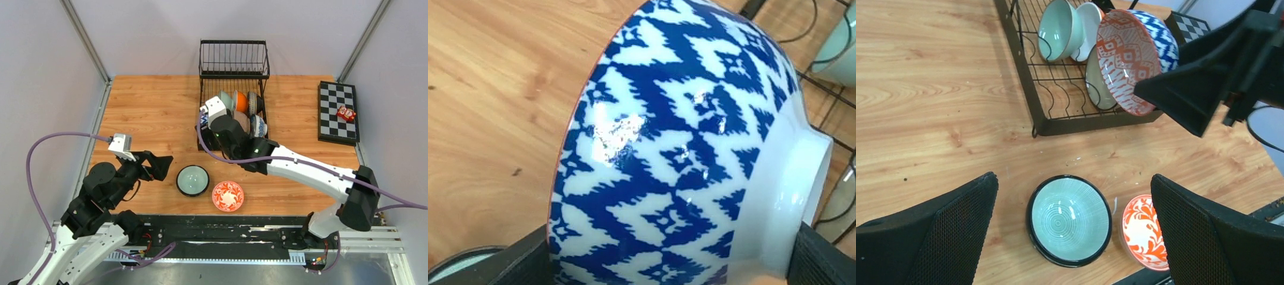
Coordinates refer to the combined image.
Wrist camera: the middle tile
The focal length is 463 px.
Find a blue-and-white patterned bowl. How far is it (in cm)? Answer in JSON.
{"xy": [675, 168], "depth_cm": 11.0}
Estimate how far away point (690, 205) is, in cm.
11.2
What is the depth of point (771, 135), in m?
0.12
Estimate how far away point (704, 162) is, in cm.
11.2
